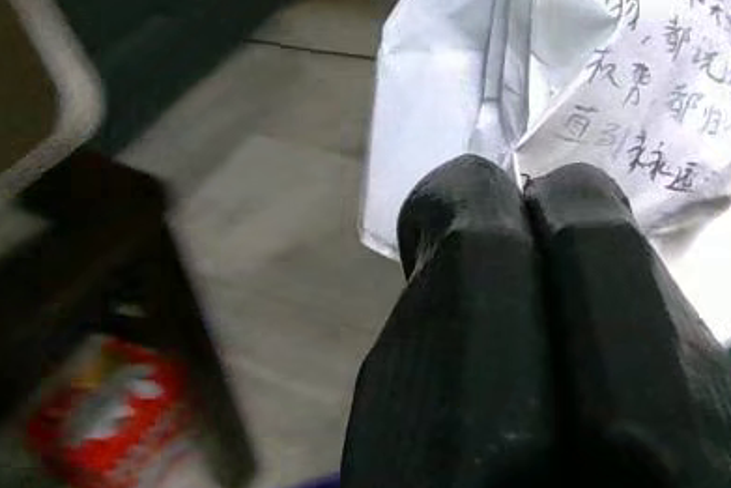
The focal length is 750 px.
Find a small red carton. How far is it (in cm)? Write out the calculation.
Location: (113, 430)
Edges: (71, 382), (171, 466)
Span in pixels = √((171 - 71)² + (466 - 382)²) = 131 px
True span ≈ 14.4 cm
Depth = focal length × true span / span in pixels = 750 × 14.4 / 131 = 82.4 cm
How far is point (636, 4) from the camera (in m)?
0.12
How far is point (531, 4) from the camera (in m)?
0.12
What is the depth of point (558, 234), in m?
0.07
